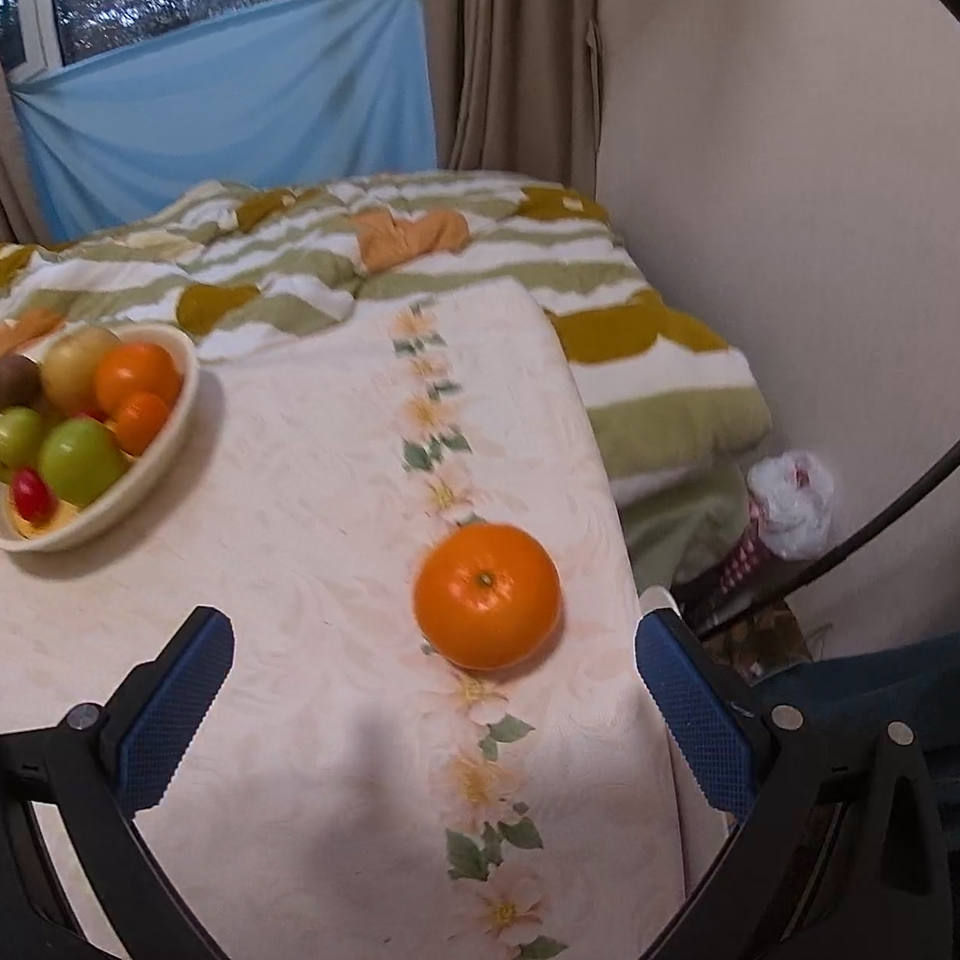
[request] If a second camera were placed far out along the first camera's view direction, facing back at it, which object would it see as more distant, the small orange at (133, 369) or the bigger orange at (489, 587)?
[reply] the bigger orange
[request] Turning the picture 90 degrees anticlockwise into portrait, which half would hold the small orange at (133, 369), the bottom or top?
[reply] bottom
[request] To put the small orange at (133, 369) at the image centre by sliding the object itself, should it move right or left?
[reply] right
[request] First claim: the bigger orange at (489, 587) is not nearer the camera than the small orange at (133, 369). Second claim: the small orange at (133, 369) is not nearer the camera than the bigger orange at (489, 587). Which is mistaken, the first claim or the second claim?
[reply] the first claim
